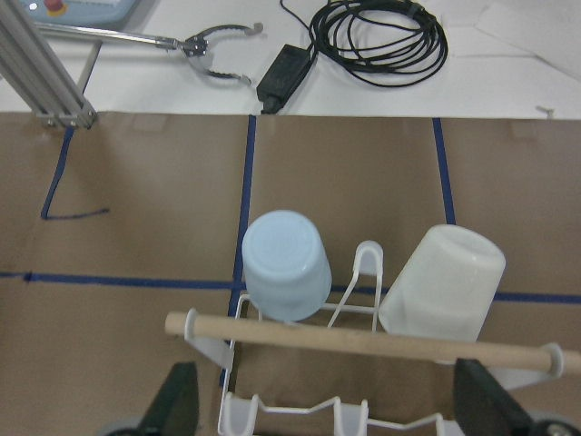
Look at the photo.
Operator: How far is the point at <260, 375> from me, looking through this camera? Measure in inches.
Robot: 16.1 in
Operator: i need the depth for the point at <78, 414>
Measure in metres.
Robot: 0.404 m
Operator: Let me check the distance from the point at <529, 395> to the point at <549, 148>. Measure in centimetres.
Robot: 29.1 cm
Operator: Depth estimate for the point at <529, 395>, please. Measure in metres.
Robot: 0.391 m
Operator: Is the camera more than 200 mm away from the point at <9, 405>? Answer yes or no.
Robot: yes
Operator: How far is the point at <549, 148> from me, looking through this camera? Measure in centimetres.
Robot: 51.0 cm
